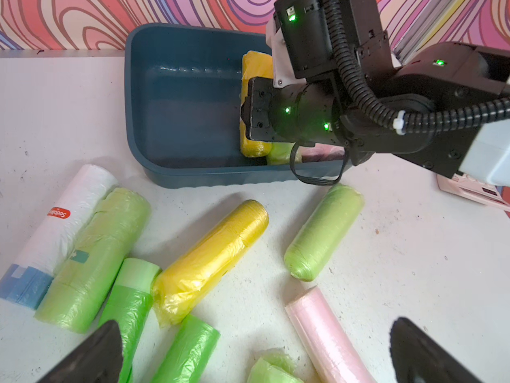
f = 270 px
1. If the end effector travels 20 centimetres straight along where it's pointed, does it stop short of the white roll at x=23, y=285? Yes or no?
No
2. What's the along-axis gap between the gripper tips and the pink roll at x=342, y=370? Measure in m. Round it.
0.11
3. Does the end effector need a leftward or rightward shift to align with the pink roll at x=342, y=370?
right
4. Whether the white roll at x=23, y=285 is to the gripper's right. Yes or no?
No
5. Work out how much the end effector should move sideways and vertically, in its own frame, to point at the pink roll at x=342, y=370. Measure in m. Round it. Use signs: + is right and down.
(0.09, 0.21)
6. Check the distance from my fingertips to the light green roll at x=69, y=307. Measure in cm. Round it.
23
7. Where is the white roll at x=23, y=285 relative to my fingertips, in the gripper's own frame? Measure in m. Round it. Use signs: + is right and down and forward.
(-0.21, 0.10, 0.12)
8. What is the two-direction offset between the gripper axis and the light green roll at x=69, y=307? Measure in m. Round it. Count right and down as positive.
(-0.17, 0.12)
